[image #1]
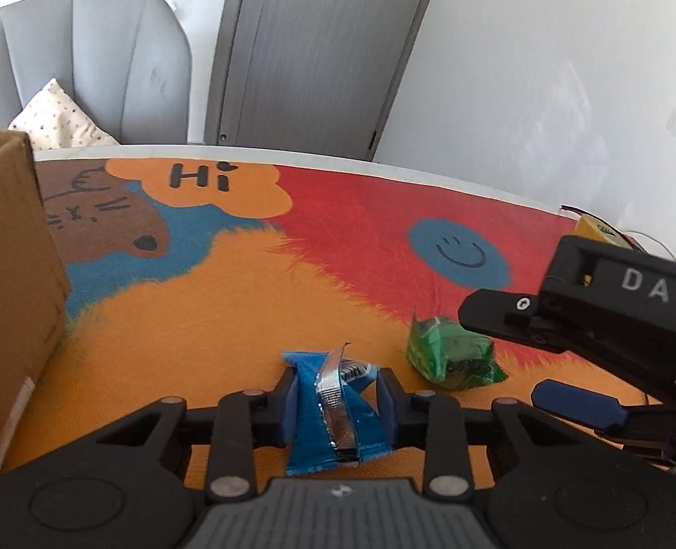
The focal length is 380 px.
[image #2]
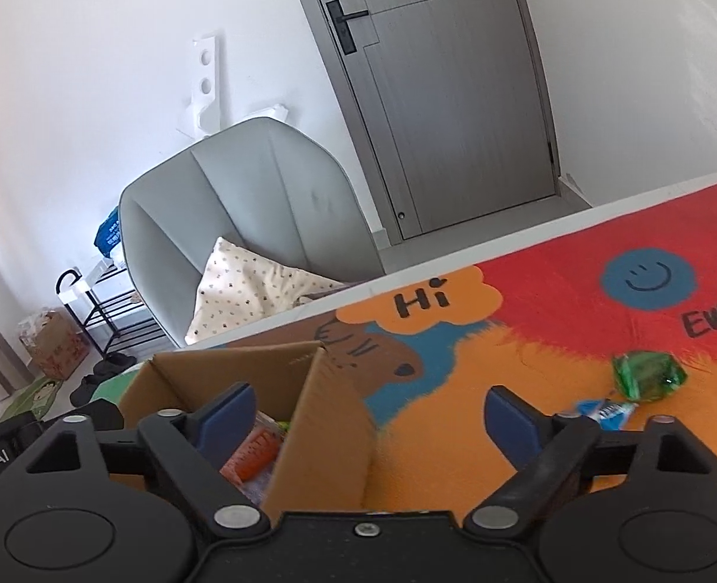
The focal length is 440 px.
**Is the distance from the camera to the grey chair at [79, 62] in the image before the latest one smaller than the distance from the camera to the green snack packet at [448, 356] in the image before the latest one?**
nope

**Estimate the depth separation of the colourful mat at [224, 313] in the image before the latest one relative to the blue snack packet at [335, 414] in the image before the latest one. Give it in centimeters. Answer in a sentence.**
The colourful mat at [224, 313] in the image before the latest one is farther from the camera than the blue snack packet at [335, 414] in the image before the latest one by 6.0 centimetres.

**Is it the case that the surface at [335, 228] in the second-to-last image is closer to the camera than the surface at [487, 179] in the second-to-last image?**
yep

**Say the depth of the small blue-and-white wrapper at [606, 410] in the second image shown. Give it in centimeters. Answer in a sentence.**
The camera's distance to the small blue-and-white wrapper at [606, 410] in the second image shown comes out to 22.5 centimetres.

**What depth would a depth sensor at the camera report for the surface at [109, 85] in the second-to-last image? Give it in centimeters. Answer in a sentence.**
The estimated depth of the surface at [109, 85] in the second-to-last image from the camera is 56.0 centimetres.

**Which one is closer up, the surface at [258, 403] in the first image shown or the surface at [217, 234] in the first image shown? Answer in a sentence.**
Between the surface at [258, 403] in the first image shown and the surface at [217, 234] in the first image shown, the one more in the foreground is the surface at [258, 403] in the first image shown.

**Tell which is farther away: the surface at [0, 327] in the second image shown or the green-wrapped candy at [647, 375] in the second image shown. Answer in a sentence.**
Of the surface at [0, 327] in the second image shown and the green-wrapped candy at [647, 375] in the second image shown, the one farther from the camera is the surface at [0, 327] in the second image shown.

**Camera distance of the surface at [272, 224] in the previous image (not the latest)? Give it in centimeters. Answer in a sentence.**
In camera coordinates, the surface at [272, 224] in the previous image (not the latest) has a depth of 25.6 centimetres.

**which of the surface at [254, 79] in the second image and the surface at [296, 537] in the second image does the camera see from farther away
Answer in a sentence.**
Of the surface at [254, 79] in the second image and the surface at [296, 537] in the second image, the camera is farther from the surface at [254, 79] in the second image.

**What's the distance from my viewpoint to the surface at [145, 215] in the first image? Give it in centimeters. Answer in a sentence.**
The distance between the lens and the surface at [145, 215] in the first image is 22.8 centimetres.

